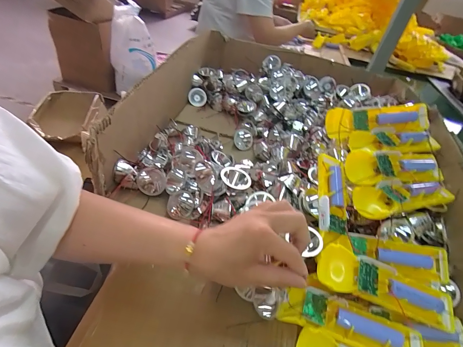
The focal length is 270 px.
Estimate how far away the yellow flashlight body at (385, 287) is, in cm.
30.4
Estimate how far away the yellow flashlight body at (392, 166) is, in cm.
39.7
